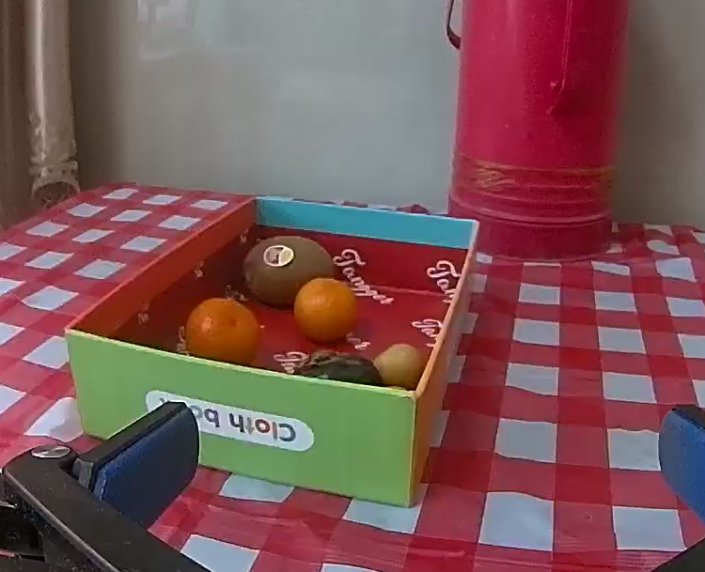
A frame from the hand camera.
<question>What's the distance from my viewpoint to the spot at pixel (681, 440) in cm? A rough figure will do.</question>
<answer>Somewhere near 12 centimeters.</answer>
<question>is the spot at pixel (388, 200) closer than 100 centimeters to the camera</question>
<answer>Yes</answer>
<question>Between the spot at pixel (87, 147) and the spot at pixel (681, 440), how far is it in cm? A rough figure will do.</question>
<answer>It's about 85 centimeters.</answer>
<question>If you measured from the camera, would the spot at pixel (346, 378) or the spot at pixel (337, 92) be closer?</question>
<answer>The spot at pixel (346, 378) is in front.</answer>
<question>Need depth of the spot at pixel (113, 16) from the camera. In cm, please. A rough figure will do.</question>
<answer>It's about 77 centimeters away.</answer>
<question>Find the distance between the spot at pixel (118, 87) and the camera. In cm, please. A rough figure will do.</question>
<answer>Its depth is about 80 centimeters.</answer>
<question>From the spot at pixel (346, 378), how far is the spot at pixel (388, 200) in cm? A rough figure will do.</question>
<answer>approx 45 centimeters</answer>
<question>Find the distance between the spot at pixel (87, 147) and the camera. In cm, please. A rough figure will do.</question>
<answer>It's 84 centimeters away.</answer>
